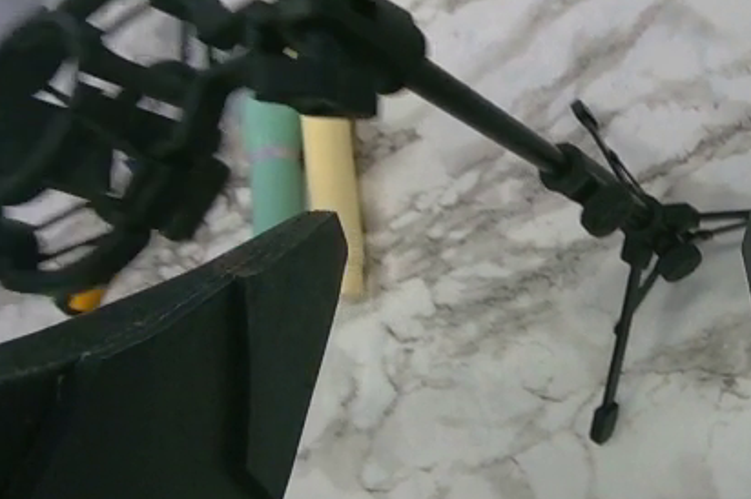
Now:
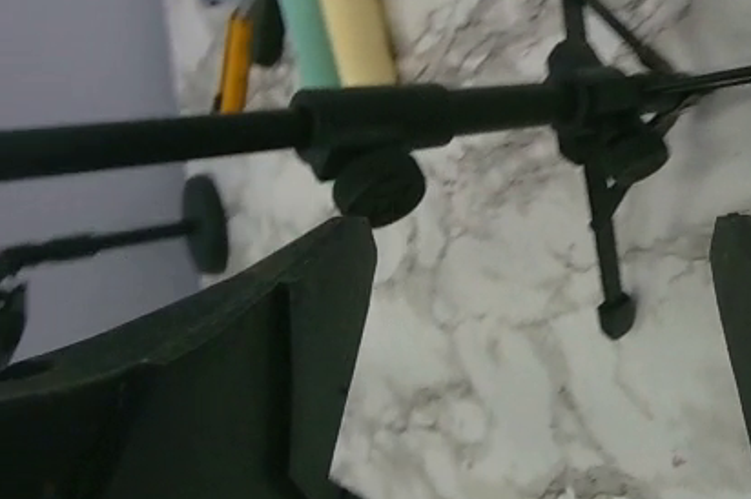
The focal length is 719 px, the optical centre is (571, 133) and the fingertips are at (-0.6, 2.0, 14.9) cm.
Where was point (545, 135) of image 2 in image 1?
[534, 288]
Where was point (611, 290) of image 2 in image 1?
[610, 390]
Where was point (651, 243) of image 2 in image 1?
[630, 365]
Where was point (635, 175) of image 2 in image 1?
[670, 277]
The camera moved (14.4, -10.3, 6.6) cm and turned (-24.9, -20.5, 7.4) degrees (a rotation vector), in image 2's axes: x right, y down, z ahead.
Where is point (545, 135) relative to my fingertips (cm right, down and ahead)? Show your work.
Same point in image 1: (534, 288)
Lens distortion: small
With the camera's turn undone = (534, 288) rotated by (24.9, 20.5, -7.4) degrees = (803, -47)
Shift in x = 803 - 545 = 258 px
Pixels from centre = 803 - 571 = 232 px
Depth = (focal length * move right - pixels from centre * move ahead) / shift = (719 * 14.4 - 232 * 6.6) / 258 = (10353.6 - 1531.2) / 258 = 8822.4 / 258 = 34.2 cm
Right of the camera = (x - centre x) * depth / focal length = (545 - 571) * 34.2 / 719 = -1.2 cm
Down from the camera = (y - centre y) * depth / focal length = (135 - 133) * 34.2 / 719 = 0.1 cm
Offset = (right, down, depth) - fingertips = (-1.2, 0.1, 34.2) - (-0.6, 2.0, 14.9) = (-0.6, -1.9, 19.3) cm
Between the fingers? no
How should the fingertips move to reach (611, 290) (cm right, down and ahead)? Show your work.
Same point in image 1: (610, 390)
Lens distortion: small
With the camera's turn undone = (610, 390) rotated by (24.9, 20.5, -7.4) degrees = (893, 48)
Shift in x = 893 - 611 = 282 px
Pixels from centre = 893 - 571 = 322 px
Depth = (focal length * move right - pixels from centre * move ahead) / shift = (719 * 14.4 - 322 * 6.6) / 282 = (10353.6 - 2125.2) / 282 = 8228.4 / 282 = 29.2 cm
Right of the camera = (x - centre x) * depth / focal length = (611 - 571) * 29.2 / 719 = 1.6 cm
Down from the camera = (y - centre y) * depth / focal length = (290 - 133) * 29.2 / 719 = 6.4 cm
Offset = (right, down, depth) - fingertips = (1.6, 6.4, 29.2) - (-0.6, 2.0, 14.9) = (2.2, 4.4, 14.3) cm
Between the fingers? no
